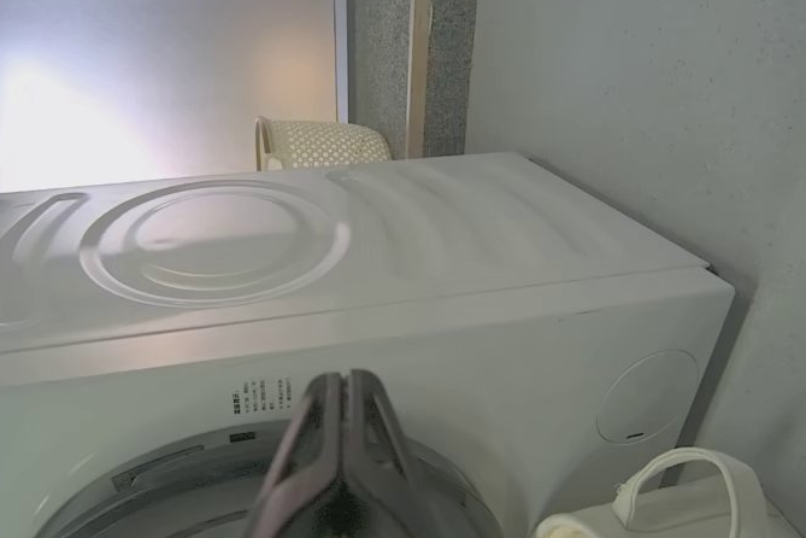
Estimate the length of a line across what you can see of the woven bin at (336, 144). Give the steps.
Actual size ≈ 26.7 cm
Edge pixels: (256, 144), (388, 144)
Size in pixels = 388 - 256 = 132 px
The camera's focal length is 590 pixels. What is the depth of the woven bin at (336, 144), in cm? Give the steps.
Distance from the camera = focal length × actual size / size in pixels = 590 × 26.7 / 132 = 119.3 cm
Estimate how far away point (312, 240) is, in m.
0.614
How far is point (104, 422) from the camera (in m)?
0.451
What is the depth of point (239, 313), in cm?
49.3
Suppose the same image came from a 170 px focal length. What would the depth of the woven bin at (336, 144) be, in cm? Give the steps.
Distance from the camera = focal length × actual size / size in pixels = 170 × 26.7 / 132 = 34.4 cm
